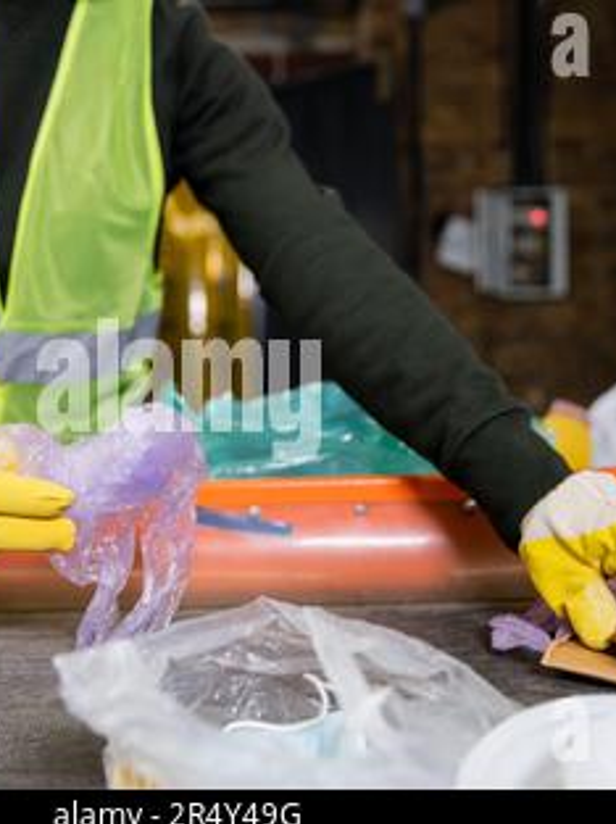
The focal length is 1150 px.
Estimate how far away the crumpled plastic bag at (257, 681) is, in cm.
79.0
